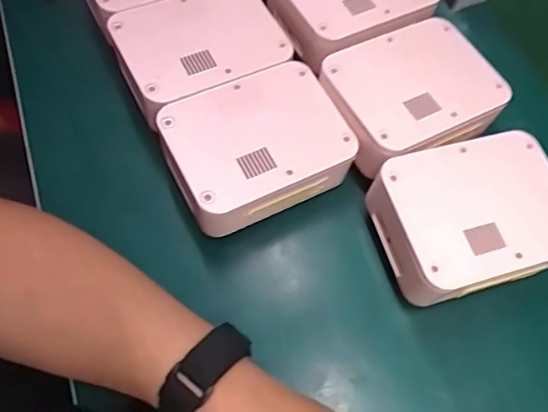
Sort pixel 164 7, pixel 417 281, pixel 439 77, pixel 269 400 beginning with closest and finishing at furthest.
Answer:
pixel 269 400
pixel 417 281
pixel 439 77
pixel 164 7

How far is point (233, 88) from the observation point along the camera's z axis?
38.7 centimetres

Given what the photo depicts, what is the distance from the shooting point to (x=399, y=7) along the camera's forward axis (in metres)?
0.421

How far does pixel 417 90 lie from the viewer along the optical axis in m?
0.381

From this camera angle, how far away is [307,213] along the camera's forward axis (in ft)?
1.371

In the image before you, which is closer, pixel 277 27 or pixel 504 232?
pixel 504 232

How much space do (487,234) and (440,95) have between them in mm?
112

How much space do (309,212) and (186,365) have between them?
17.0 cm

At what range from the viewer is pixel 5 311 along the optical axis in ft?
0.998

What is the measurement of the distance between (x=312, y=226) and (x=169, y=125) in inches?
5.52

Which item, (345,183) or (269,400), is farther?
(345,183)

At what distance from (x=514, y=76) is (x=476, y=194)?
0.564ft

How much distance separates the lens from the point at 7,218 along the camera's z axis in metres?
0.340

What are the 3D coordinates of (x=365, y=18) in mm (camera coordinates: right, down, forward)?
(75, -154, 411)

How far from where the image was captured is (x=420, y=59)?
391 mm

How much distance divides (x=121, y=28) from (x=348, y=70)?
18.3cm

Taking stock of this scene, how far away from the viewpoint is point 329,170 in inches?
14.59

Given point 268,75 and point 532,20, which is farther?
point 532,20

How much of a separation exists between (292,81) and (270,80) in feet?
0.056

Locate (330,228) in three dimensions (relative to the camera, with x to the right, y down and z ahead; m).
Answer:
(0.047, 0.018, 0.416)

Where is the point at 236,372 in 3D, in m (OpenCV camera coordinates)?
(-0.022, 0.097, 0.301)

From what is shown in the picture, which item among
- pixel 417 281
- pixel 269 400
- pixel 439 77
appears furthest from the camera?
pixel 439 77

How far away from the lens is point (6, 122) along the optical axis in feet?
2.562
